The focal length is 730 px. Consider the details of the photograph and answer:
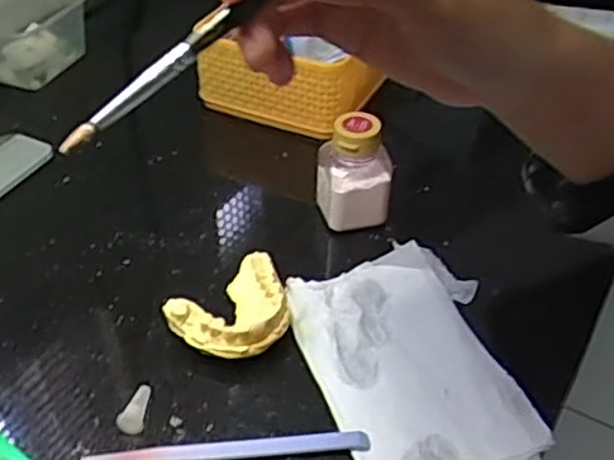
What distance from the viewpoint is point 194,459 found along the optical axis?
35.2 centimetres

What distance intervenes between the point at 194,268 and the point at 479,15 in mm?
259

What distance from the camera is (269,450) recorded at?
356mm

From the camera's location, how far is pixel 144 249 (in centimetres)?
47.1

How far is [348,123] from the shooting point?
1.501 feet

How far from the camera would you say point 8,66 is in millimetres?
665

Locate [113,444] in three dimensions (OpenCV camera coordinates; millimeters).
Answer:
(-96, 107, 359)

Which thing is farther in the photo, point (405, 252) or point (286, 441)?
point (405, 252)

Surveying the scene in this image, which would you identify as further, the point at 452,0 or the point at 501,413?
the point at 501,413

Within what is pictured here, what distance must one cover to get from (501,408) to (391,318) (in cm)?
7.9

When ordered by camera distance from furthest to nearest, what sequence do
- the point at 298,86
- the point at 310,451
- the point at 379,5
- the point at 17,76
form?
1. the point at 17,76
2. the point at 298,86
3. the point at 310,451
4. the point at 379,5

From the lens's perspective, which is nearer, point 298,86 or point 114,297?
point 114,297

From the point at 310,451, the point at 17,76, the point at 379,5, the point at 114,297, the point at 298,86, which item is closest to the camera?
the point at 379,5

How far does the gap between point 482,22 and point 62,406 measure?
0.909 feet

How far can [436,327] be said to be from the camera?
42.5 centimetres

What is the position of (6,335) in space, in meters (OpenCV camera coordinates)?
(-0.172, 0.060, 0.413)

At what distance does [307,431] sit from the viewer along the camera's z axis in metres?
0.363

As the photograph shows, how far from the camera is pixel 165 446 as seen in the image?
0.354 metres

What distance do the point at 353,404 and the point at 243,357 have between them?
0.210ft

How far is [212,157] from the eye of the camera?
1.850 ft

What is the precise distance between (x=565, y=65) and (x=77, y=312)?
29.5 centimetres

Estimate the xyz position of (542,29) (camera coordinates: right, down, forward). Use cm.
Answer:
(8.9, -7.5, 28.1)

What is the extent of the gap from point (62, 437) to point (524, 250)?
31.0 cm
